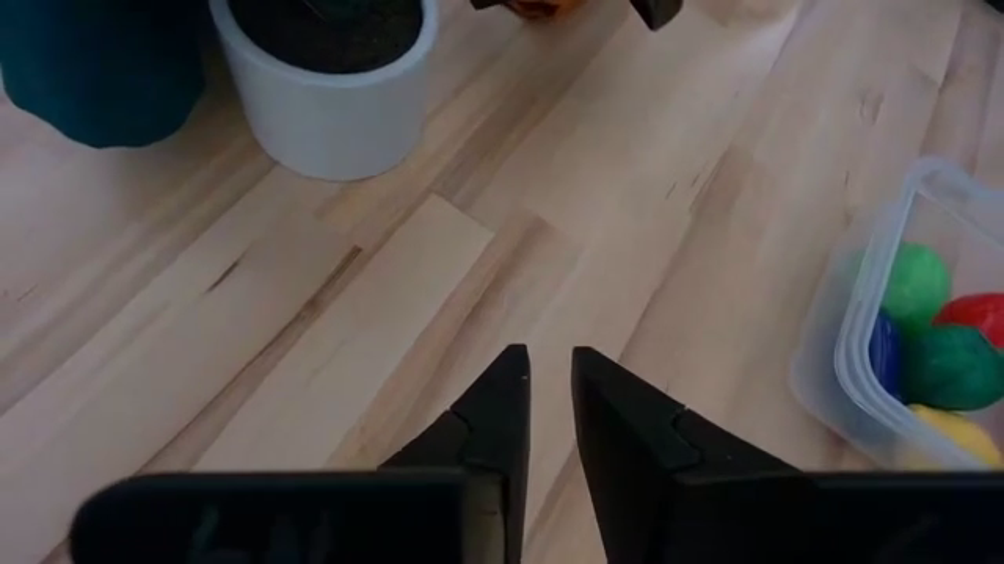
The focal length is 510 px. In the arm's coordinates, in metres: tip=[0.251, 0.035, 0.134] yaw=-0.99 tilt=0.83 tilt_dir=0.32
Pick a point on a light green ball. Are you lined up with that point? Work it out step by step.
Light green ball: pixel (918, 289)
Where the gripper would land if lowered vertically: (446, 457)
Error right in the image ≈ 0.252 m
Error up in the image ≈ 0.088 m
Image right, in the arm's axes = (cos(yaw), sin(yaw)) = (cos(-0.99), sin(-0.99)) = (0.549, -0.836)
Image up, in the arm's axes = (-sin(yaw), cos(yaw)) = (0.836, 0.549)
Move = error right × image right + error up × image up = 0.252 × (0.549, -0.836) + 0.088 × (0.836, 0.549) = (0.212, -0.162) m
Goal = tip + move = (0.251, 0.035) + (0.212, -0.162) = (0.463, -0.127) m
Length of the move = √(0.212² + (-0.162)²) = 0.267 m
Lined up (within 0.02 m)? 0.267 ≥ 0.02, so no
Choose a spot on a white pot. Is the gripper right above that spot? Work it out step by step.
White pot: pixel (336, 122)
Where the gripper would land if lowered vertically: (446, 457)
Error right in the image ≈ -0.064 m
Error up in the image ≈ 0.132 m
Image right, in the arm's axes = (cos(yaw), sin(yaw)) = (cos(-0.99), sin(-0.99)) = (0.549, -0.836)
Image up, in the arm's axes = (-sin(yaw), cos(yaw)) = (0.836, 0.549)
Move = error right × image right + error up × image up = -0.064 × (0.549, -0.836) + 0.132 × (0.836, 0.549) = (0.075, 0.126) m
Goal = tip + move = (0.251, 0.035) + (0.075, 0.126) = (0.326, 0.161) m
Length of the move = √(0.075² + 0.126²) = 0.147 m
Lined up (within 0.02 m)? 0.147 ≥ 0.02, so no
